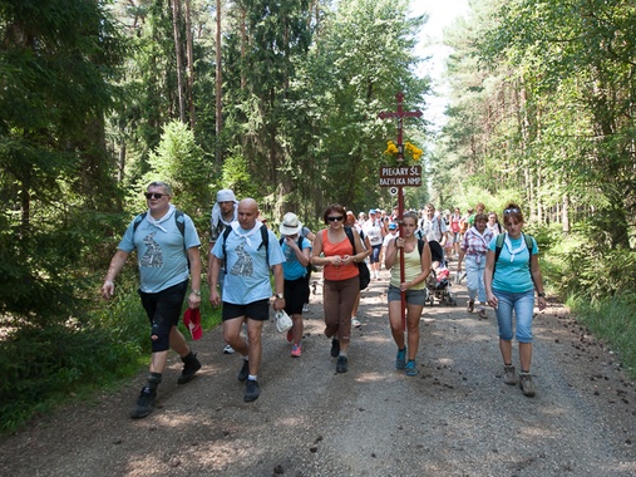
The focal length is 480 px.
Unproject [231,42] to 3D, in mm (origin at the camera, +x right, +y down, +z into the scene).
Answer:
(-4628, -10567, 25718)

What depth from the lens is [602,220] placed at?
10107 millimetres

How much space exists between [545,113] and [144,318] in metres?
11.8

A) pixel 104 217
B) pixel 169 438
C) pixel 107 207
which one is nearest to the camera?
pixel 169 438

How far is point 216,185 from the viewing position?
1645cm

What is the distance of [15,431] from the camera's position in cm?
444

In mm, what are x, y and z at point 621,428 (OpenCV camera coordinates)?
(2829, 1767, 4396)

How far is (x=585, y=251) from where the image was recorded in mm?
10399

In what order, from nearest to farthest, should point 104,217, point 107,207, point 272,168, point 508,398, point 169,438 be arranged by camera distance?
point 169,438, point 508,398, point 104,217, point 107,207, point 272,168

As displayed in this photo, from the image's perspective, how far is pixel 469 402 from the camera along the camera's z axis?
16.4 feet

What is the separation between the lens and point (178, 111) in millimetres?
25195

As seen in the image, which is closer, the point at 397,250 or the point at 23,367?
the point at 23,367

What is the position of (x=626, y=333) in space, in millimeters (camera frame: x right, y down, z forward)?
(4719, 1445, 7164)

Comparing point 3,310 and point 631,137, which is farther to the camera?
point 631,137

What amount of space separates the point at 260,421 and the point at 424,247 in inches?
107

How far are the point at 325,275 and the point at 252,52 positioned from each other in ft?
62.4

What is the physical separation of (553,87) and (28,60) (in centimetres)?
1016

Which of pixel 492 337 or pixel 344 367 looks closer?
pixel 344 367

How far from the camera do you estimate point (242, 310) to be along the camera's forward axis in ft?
17.0

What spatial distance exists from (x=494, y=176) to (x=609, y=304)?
20742mm

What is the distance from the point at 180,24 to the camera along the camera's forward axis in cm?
2230

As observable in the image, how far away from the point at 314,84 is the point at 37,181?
1913 cm

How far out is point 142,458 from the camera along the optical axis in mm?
3899
